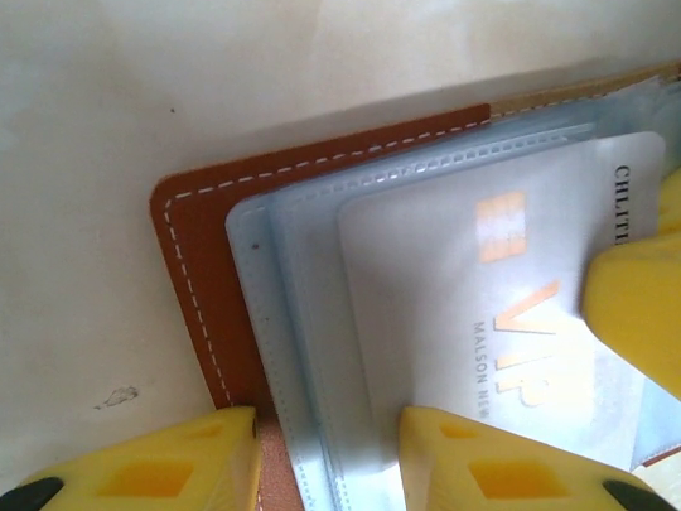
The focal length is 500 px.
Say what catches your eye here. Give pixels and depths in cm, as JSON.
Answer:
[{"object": "open reddish-brown leather card holder", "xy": [204, 270], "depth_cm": 8.0}, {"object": "marbled desk", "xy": [59, 130], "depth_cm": 6.7}, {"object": "pale grey plastic credit card", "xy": [487, 318], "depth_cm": 9.0}]

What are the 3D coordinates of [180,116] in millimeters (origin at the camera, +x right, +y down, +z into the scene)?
(-23, -20, 71)

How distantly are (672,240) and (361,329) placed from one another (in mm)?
52

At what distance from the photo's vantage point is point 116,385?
84mm

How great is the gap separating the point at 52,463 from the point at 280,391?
0.04 metres

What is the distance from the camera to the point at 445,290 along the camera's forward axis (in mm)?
85

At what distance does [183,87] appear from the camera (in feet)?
0.23

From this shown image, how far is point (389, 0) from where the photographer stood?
75mm

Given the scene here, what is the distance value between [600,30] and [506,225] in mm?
41

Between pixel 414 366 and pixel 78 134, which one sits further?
pixel 414 366

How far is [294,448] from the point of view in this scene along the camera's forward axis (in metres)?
0.09

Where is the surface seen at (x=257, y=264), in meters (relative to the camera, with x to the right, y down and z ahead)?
(-0.013, 0.001, 0.078)

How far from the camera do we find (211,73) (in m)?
0.07

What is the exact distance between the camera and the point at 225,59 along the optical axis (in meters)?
0.07

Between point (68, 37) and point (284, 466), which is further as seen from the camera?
point (284, 466)

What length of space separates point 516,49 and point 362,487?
0.09 meters

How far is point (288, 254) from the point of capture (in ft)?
0.25
